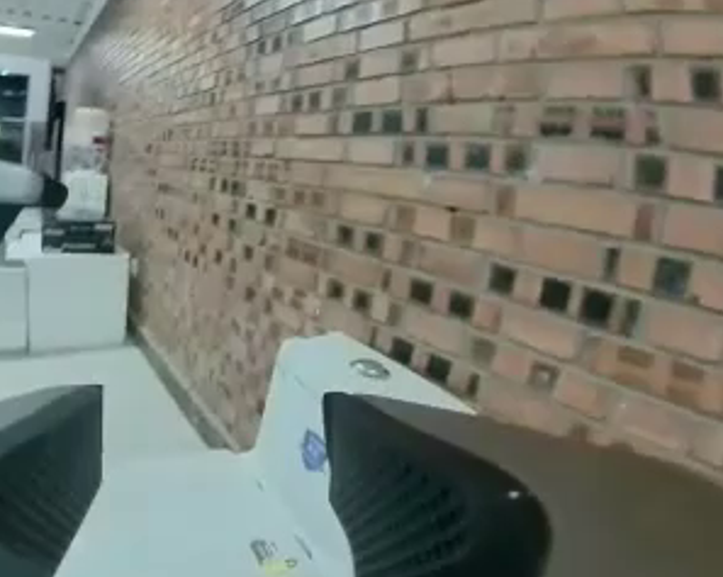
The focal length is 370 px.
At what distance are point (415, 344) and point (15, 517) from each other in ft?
2.31

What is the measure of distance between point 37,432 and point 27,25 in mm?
5537

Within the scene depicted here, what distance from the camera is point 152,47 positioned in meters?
1.40

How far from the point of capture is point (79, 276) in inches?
53.30

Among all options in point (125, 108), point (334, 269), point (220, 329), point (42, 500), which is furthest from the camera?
point (125, 108)

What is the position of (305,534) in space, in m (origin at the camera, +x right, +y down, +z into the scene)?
(-0.064, 0.415, 0.589)

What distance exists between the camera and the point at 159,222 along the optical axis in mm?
1442

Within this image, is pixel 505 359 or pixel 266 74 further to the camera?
pixel 266 74

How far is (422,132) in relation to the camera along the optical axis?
0.67 m

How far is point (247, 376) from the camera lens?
1.08 meters

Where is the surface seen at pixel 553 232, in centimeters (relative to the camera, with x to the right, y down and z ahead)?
(28.9, -7.2, 56.4)

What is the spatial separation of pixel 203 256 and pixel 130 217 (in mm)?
903

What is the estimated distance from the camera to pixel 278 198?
3.044ft

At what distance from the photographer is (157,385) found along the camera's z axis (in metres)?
1.46

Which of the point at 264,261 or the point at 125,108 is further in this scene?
the point at 125,108

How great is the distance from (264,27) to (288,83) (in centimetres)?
23.6

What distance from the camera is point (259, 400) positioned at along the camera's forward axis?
3.455 feet

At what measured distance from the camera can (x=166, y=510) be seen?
51.7 centimetres

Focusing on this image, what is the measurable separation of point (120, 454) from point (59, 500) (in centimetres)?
132.3

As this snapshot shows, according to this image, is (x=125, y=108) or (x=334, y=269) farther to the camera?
(x=125, y=108)

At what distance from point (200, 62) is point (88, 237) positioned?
0.98 meters

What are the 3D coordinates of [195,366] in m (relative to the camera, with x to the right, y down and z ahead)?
(-0.599, 0.317, 1.300)

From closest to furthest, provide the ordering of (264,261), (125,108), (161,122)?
(264,261) → (161,122) → (125,108)
